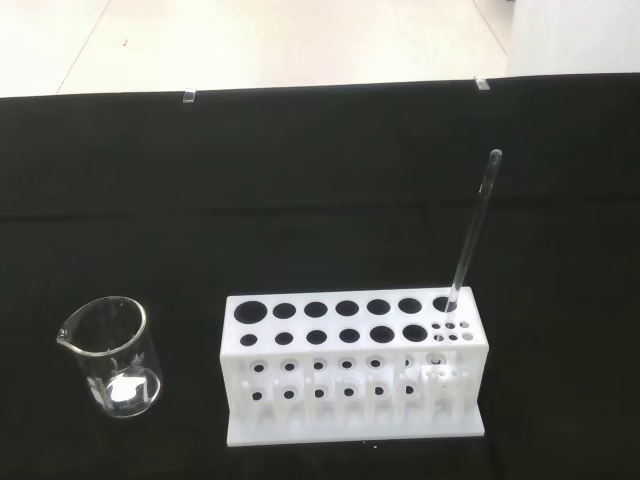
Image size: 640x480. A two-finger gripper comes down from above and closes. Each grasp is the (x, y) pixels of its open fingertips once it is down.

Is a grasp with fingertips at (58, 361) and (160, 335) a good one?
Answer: Yes

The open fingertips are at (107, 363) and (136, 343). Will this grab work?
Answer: No

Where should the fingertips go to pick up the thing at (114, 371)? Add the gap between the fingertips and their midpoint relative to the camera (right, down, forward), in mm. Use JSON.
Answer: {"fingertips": [[57, 367], [159, 326]], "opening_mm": 90, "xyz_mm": [-190, 94, 548]}

